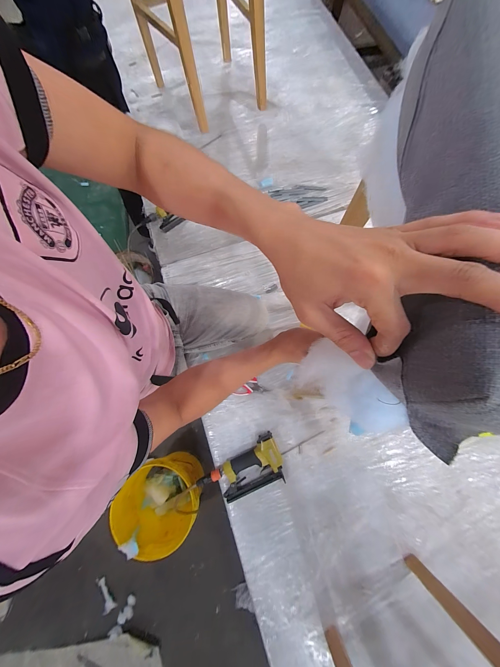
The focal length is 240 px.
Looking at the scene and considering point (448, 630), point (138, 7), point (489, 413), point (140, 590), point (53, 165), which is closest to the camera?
point (489, 413)

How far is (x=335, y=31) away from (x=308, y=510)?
2092 mm

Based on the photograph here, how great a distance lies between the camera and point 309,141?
1.043 meters

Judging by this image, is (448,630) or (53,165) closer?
(53,165)

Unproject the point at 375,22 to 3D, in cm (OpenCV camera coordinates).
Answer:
(65.2, -161.0, 124.4)

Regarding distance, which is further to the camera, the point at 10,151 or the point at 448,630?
the point at 448,630

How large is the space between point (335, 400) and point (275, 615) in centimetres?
82.1

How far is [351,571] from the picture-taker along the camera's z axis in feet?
2.138

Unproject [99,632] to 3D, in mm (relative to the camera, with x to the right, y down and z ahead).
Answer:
(-712, 1412, 1135)

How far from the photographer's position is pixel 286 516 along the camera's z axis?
2.261ft

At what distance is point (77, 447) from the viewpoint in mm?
205

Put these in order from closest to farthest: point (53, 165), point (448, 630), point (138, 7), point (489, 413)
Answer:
point (489, 413) < point (53, 165) < point (448, 630) < point (138, 7)

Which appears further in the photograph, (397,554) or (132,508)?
(132,508)

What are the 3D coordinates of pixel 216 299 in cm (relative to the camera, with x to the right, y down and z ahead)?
(-9.1, -9.1, 65.2)

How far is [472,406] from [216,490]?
55.80 inches

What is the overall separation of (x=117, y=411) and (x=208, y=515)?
125.0cm

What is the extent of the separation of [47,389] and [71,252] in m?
0.133

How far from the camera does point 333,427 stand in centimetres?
74.1

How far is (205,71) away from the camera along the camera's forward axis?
113.0 cm

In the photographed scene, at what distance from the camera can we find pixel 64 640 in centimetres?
111.7

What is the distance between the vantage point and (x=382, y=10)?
1220 millimetres

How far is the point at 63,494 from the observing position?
0.187 metres

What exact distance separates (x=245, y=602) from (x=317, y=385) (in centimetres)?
147.2
